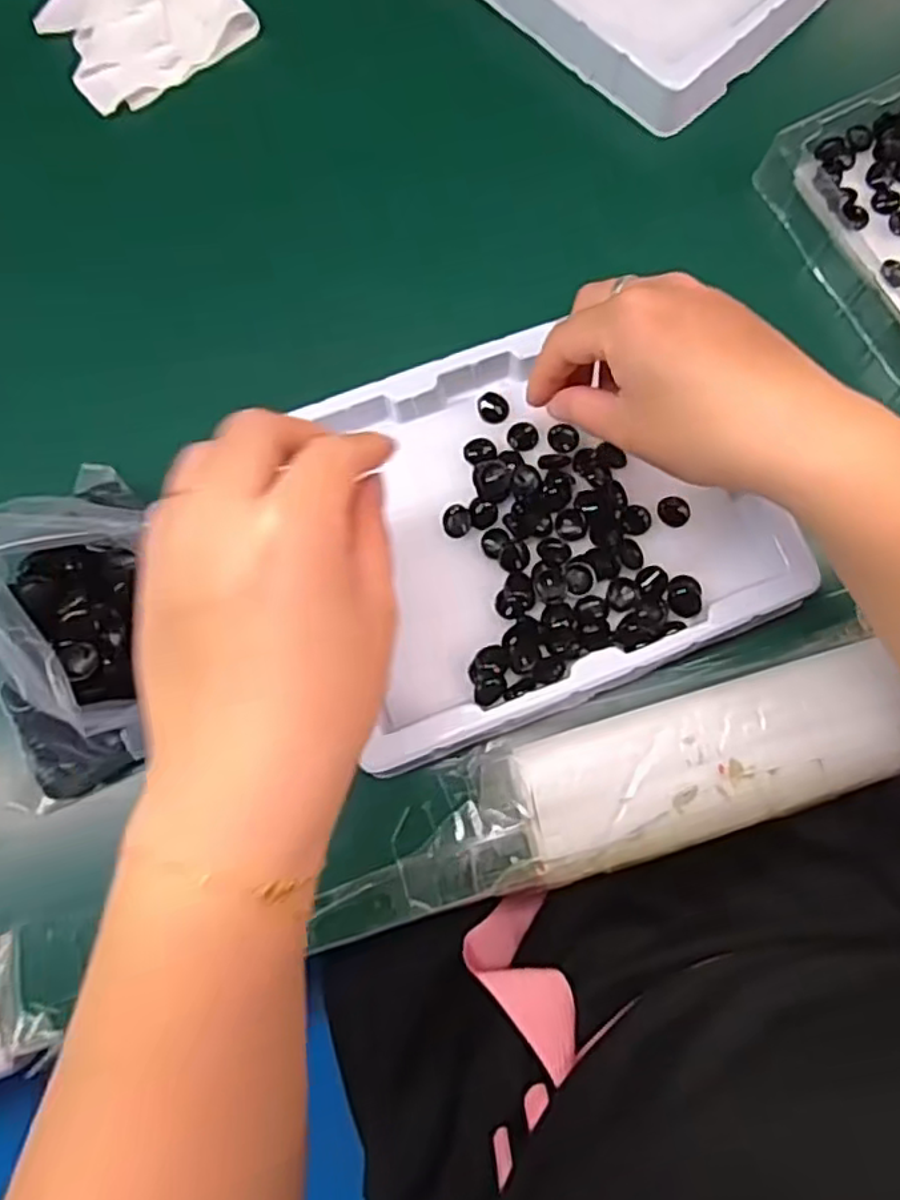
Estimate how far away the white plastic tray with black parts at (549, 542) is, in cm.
36.0
